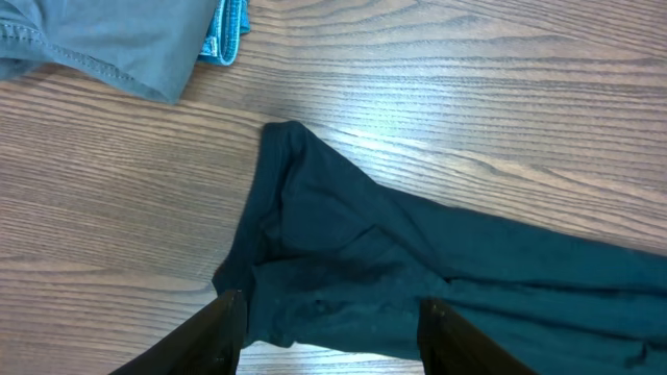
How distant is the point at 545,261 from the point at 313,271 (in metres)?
0.227

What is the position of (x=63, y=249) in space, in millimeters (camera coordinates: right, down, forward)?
(-245, 55, 302)

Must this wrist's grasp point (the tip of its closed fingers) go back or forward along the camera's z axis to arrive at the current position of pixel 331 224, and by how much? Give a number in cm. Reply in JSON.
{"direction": "forward", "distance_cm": 21.0}

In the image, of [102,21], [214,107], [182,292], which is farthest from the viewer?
[182,292]

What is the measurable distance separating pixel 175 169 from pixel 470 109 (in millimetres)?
272

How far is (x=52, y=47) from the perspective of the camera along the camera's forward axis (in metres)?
0.221

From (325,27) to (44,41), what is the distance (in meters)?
0.201

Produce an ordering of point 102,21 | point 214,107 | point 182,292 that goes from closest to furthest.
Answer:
point 102,21 → point 214,107 → point 182,292

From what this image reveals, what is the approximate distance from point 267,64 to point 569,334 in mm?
393

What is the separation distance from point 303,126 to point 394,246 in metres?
0.136

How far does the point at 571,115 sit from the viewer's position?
1.045 ft

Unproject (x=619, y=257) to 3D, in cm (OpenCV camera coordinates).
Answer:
(28.4, 6.9, 33.4)

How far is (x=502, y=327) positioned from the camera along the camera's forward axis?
33.0 centimetres

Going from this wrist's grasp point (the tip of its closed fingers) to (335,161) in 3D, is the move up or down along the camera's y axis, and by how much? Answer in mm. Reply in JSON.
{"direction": "up", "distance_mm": 57}

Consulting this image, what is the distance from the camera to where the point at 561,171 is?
1.068 feet

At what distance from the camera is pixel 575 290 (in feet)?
1.097

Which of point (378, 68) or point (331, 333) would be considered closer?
point (378, 68)

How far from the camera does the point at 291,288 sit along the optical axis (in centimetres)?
30.6

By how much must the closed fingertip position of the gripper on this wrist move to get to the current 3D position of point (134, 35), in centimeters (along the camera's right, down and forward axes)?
(-11.8, -12.5, 10.4)

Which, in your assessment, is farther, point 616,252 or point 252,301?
point 616,252

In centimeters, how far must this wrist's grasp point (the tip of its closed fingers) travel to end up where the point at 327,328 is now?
24.5

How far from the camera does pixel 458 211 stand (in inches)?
12.54

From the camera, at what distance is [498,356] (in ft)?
0.198

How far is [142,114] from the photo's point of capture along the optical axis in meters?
0.290

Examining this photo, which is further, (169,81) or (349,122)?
(349,122)

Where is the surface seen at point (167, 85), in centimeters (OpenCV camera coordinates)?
(-10.3, -6.3, 20.7)

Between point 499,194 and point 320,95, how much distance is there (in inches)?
7.64
